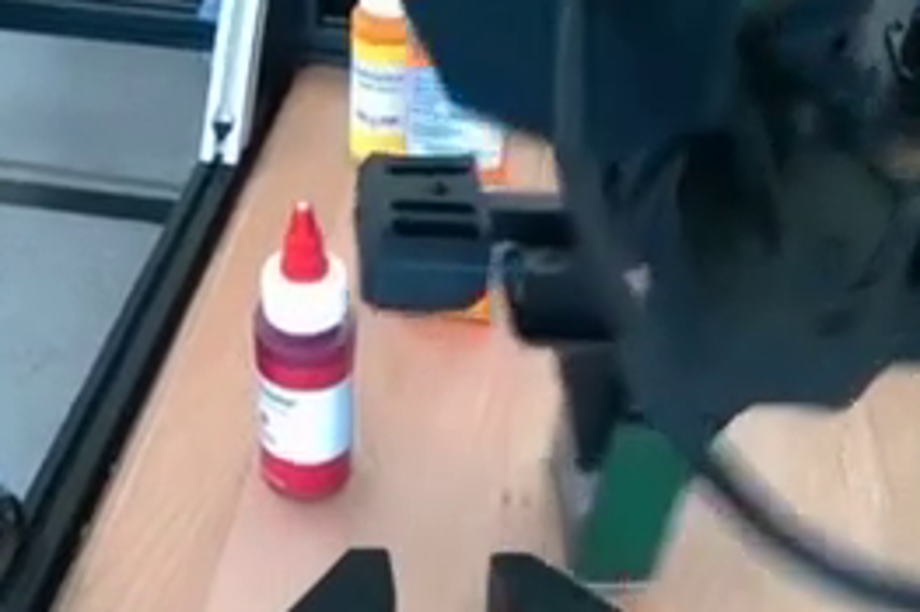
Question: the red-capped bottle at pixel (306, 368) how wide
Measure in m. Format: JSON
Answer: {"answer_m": 0.033}

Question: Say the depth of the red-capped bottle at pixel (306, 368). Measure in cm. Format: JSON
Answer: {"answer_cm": 37.6}

